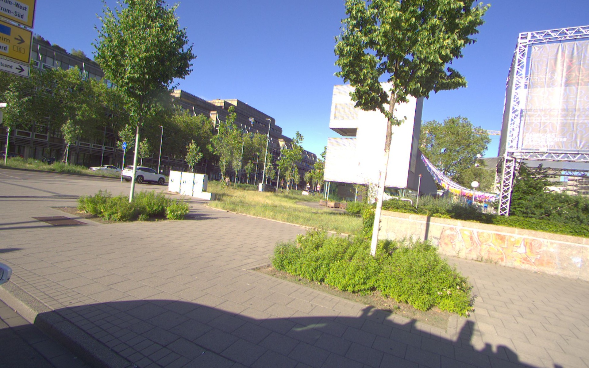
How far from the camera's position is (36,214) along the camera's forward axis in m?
7.38

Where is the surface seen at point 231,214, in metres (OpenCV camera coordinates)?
(-2.41, 0.80, 11.37)

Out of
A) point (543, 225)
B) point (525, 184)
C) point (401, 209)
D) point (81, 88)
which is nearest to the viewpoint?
point (401, 209)

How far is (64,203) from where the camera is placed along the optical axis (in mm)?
9511

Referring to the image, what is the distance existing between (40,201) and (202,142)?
7191 centimetres

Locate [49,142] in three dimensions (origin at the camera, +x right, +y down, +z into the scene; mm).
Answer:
(-45869, -8900, 56285)

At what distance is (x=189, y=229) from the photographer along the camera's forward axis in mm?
7428

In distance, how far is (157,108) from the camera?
8.87 m

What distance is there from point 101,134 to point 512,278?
63.6m

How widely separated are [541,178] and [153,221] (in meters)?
16.6

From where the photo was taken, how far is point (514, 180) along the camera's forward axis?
46.7 ft

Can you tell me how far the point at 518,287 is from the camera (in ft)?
18.3

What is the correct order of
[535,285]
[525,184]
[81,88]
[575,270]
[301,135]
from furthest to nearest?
[81,88] → [301,135] → [525,184] → [575,270] → [535,285]

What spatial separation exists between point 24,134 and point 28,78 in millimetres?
59637

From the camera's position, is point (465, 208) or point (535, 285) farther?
point (465, 208)

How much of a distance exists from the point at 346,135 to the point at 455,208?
83.2 ft

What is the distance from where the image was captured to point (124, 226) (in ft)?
23.1

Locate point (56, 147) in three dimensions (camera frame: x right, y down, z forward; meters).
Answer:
(-45.30, -8.20, 57.34)

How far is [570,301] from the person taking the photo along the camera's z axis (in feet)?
16.6

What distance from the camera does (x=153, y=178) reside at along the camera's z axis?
3035 centimetres

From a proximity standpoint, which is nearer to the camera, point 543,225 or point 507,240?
point 507,240

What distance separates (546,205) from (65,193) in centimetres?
2019

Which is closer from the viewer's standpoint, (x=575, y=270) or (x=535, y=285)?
(x=535, y=285)
